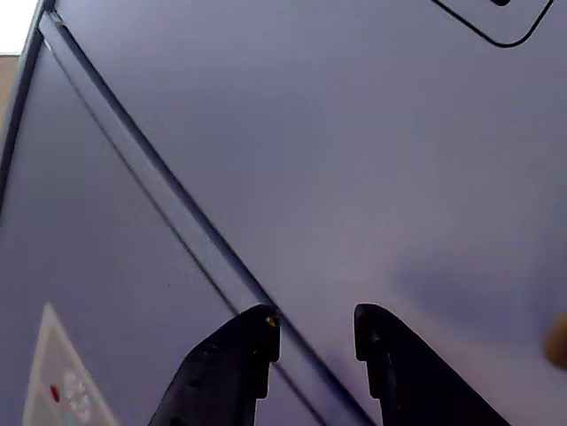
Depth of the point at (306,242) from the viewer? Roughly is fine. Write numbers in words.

Two hundred thirty-five millimetres.

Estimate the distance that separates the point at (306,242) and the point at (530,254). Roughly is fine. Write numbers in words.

Ninety-two millimetres.

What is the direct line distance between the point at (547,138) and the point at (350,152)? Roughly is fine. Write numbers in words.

Seventy-five millimetres.

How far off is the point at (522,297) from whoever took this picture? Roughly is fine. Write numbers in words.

One hundred seventy-three millimetres.

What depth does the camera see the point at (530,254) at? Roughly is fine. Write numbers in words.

One hundred seventy-two millimetres.

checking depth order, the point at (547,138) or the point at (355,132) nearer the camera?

The point at (547,138).

